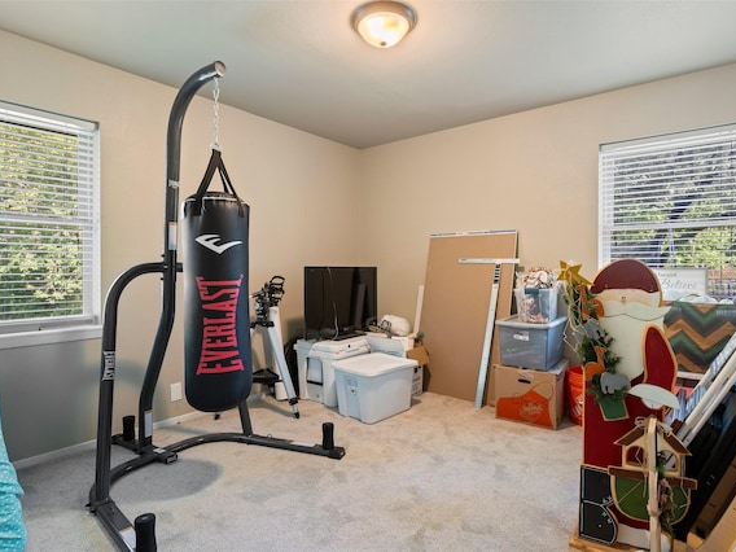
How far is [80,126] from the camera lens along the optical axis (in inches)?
111

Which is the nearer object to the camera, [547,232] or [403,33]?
[403,33]

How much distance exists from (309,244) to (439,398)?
2.03 m

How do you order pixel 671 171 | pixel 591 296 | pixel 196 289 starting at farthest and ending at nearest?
pixel 671 171, pixel 196 289, pixel 591 296

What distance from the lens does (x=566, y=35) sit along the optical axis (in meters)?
2.45

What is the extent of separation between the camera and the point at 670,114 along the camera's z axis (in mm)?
3054

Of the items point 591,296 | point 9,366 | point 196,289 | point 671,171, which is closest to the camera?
point 591,296

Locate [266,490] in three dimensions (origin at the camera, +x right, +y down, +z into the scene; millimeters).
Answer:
(-551, 1163, 2240)

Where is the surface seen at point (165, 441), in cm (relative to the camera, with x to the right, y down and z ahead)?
(-143, 117, 292)

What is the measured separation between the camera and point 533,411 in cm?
317

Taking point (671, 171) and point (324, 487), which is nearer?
point (324, 487)

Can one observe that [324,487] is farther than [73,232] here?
No

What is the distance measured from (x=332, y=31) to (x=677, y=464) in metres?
2.67

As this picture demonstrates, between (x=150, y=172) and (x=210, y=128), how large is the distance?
66 cm

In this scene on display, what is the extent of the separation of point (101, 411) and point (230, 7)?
2.22 m

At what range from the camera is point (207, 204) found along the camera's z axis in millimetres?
2091

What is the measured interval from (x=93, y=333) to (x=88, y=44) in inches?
73.5

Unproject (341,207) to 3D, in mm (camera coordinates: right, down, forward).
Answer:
(-304, -781, 4736)

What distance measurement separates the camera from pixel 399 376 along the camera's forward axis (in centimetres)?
341

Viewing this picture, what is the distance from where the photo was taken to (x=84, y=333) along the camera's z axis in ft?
9.17

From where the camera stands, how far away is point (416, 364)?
3.49 m

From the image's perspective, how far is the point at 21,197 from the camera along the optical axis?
8.56 ft

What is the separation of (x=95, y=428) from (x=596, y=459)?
10.1 feet
